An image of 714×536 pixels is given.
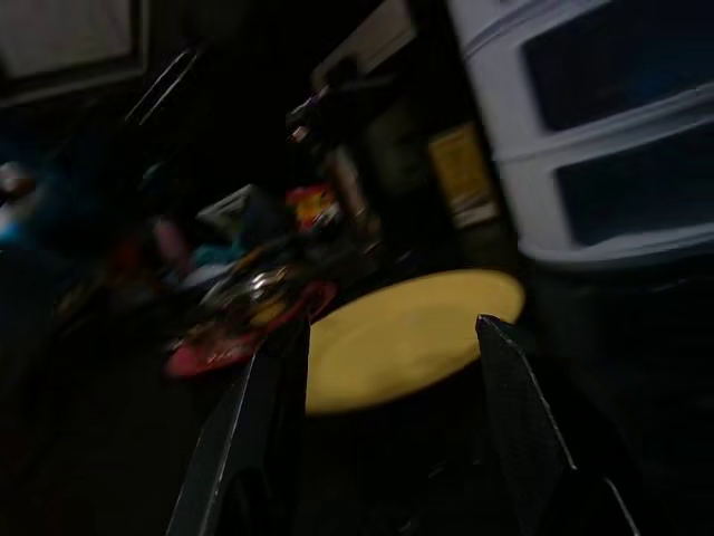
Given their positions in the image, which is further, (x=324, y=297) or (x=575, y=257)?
(x=324, y=297)

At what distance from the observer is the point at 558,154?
35.6 cm

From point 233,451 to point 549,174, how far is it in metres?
0.362

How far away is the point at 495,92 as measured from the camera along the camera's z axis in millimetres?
386

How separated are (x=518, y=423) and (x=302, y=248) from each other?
2.543 ft

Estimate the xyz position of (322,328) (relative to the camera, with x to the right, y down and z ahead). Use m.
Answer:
(-0.033, 0.068, 0.446)

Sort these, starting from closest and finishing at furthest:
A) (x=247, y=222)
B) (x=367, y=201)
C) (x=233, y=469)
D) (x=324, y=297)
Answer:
1. (x=233, y=469)
2. (x=324, y=297)
3. (x=367, y=201)
4. (x=247, y=222)

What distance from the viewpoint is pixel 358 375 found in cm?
34.9

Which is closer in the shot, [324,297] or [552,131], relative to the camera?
[552,131]

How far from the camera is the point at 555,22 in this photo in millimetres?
325

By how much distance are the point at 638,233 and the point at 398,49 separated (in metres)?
0.562

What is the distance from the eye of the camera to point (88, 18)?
37.02 inches

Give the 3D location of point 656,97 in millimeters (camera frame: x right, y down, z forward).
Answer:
(216, -116, 322)

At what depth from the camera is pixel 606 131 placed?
32.7cm

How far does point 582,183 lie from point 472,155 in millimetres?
294

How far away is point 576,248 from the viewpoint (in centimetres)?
38.4

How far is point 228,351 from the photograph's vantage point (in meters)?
0.483

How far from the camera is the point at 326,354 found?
404mm

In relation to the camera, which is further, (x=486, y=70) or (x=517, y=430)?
(x=486, y=70)

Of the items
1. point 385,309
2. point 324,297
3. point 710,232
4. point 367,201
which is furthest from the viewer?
point 367,201

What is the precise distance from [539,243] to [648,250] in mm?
90

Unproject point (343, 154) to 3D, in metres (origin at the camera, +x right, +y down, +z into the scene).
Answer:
(-0.019, -0.148, 0.635)

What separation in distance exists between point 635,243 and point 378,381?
23.1cm
